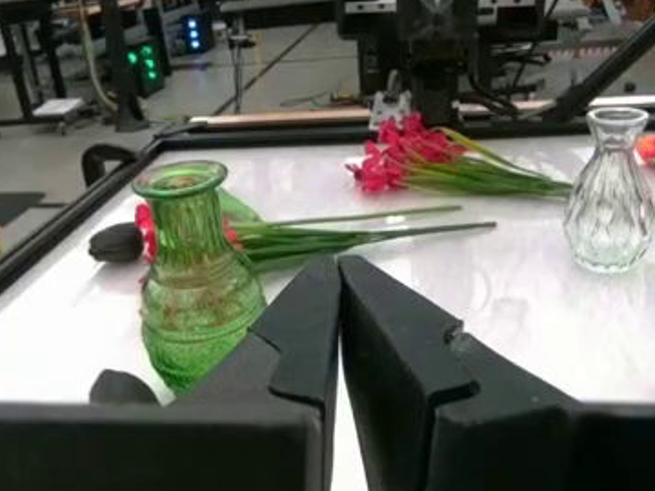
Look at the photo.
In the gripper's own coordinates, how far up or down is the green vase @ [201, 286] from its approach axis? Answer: down: 9.7 centimetres
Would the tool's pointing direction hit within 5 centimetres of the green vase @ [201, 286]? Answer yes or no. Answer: no
